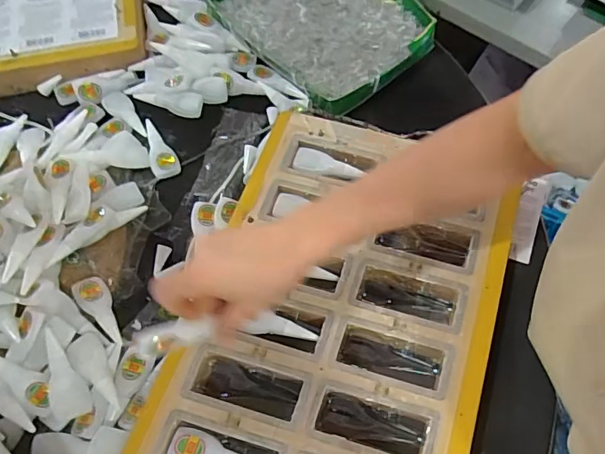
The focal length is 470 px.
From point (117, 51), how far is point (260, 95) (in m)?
0.191

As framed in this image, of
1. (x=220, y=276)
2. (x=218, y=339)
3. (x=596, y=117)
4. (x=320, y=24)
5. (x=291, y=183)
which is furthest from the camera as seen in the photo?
(x=320, y=24)

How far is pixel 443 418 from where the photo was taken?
375mm

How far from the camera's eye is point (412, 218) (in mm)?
370

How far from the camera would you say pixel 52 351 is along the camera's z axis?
45.5 centimetres

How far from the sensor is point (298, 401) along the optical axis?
400 mm

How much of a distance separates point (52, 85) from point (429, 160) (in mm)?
529

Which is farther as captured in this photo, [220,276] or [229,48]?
[229,48]

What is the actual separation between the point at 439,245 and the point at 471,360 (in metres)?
0.125

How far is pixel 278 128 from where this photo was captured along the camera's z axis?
1.846 ft

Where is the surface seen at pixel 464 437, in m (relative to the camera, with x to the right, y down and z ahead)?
(0.139, 0.180, 0.367)

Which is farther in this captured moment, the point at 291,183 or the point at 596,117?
the point at 291,183

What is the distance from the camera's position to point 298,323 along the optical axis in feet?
1.435

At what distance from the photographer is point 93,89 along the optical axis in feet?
2.156

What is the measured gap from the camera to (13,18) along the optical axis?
70.2 cm

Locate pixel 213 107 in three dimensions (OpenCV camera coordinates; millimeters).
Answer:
(-109, -149, 644)

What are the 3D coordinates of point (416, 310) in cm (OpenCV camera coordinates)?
(11.0, 8.1, 43.1)

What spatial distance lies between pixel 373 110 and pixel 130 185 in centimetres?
30.0

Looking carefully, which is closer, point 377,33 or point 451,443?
point 451,443

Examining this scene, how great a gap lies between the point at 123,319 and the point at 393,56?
46.1 cm

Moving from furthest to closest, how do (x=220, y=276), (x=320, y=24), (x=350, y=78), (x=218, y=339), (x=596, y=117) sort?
(x=320, y=24) → (x=350, y=78) → (x=218, y=339) → (x=220, y=276) → (x=596, y=117)

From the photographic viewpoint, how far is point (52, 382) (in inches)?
17.30

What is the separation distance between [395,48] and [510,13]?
0.190 m
